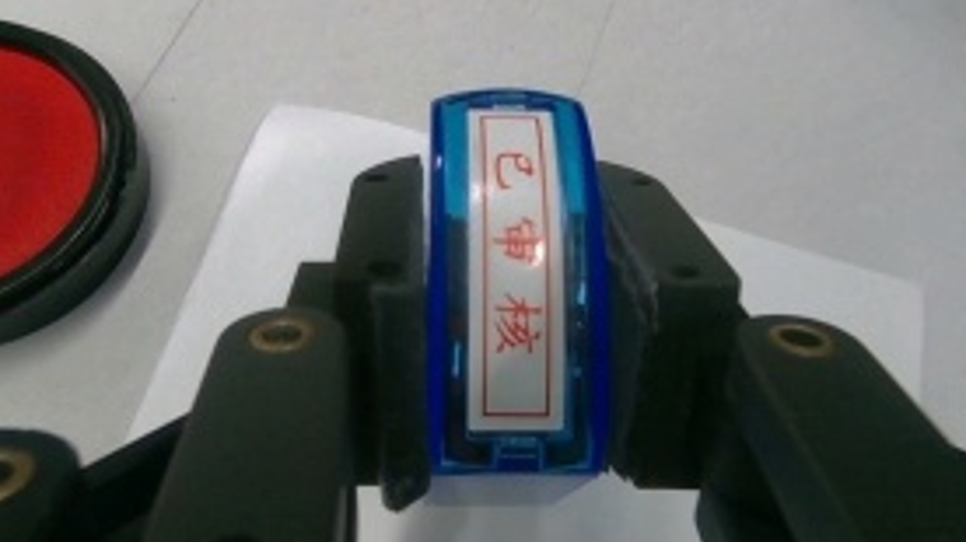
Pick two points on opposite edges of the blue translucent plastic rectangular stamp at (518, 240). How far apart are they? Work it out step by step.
True span ~ 5.1 cm
Edge pixels: (518, 92), (518, 470)
Span in the image = 470 - 92 = 378 px
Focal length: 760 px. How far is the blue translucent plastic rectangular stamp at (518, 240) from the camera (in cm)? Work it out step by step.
Distance from the camera = focal length * true span / span in the image = 760 * 5.1 / 378 = 10.3 cm
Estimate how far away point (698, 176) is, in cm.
17.1
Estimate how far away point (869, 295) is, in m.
0.163
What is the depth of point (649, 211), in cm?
10.0
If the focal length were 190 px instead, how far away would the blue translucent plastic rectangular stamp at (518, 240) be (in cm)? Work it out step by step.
Distance from the camera = focal length * true span / span in the image = 190 * 5.1 / 378 = 2.6 cm
